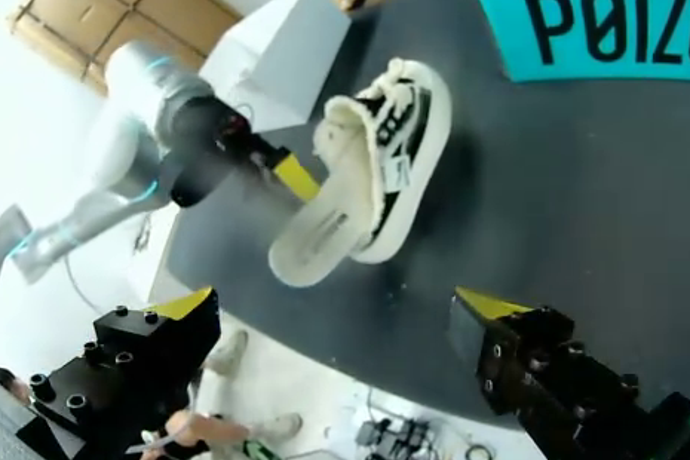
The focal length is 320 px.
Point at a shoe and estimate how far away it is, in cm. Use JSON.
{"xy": [374, 169], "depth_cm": 29.6}
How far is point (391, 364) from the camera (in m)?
0.275
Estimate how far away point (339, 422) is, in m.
0.870
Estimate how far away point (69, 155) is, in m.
1.094
